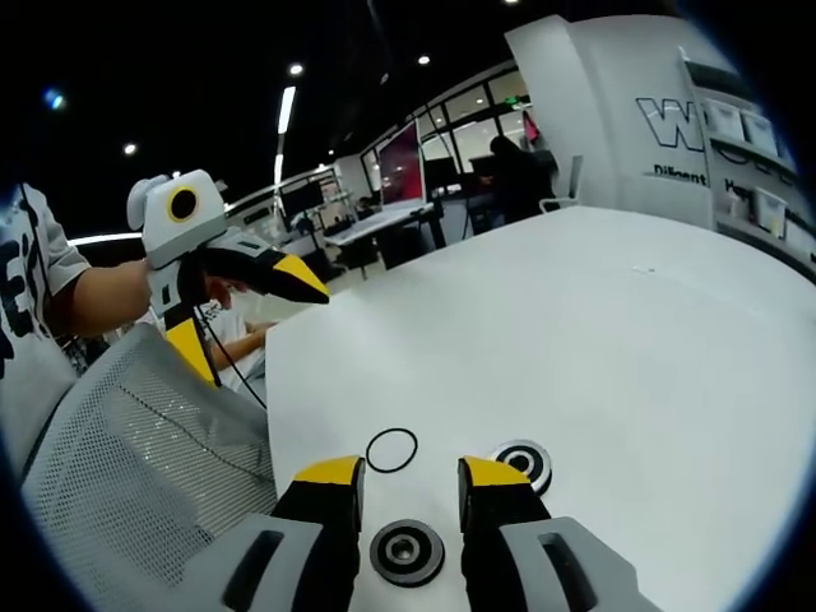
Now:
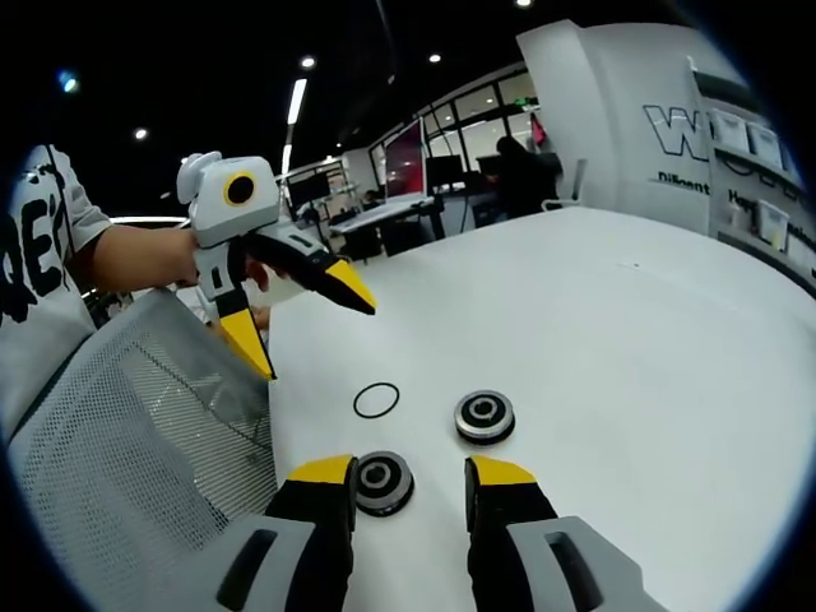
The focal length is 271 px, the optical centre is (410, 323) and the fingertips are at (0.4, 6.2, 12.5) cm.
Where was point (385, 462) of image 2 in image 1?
[411, 533]
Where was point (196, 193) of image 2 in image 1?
[144, 215]
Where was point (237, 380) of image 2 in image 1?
[233, 418]
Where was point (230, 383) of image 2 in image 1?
[226, 421]
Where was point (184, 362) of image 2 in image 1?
[176, 404]
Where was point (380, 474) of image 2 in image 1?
[408, 551]
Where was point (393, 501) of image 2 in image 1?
[422, 576]
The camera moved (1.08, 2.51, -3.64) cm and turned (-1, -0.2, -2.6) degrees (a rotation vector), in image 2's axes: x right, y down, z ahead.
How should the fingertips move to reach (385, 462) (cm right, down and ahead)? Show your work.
In image 1: (411, 533)
Lens distortion: too large to triangulate
Estimated depth: about 15.6 cm
Right of the camera: about -1.6 cm
Down from the camera: about 8.8 cm
From the fingertips = (right, down, depth) - fingertips = (-1.6, 8.8, 15.6) - (0.4, 6.2, 12.5) = (-2.0, 2.6, 3.1) cm
Would the fingertips close on that exact spot? no
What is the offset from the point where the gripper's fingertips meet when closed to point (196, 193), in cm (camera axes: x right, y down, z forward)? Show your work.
In image 1: (144, 215)
Lens distortion: too large to triangulate
Estimated depth: about 13.3 cm
Right of the camera: about -15.5 cm
Down from the camera: about -9.5 cm
From the fingertips = (right, down, depth) - fingertips = (-15.5, -9.5, 13.3) - (0.4, 6.2, 12.5) = (-15.9, -15.7, 0.8) cm
Would the fingertips close on that exact spot? no
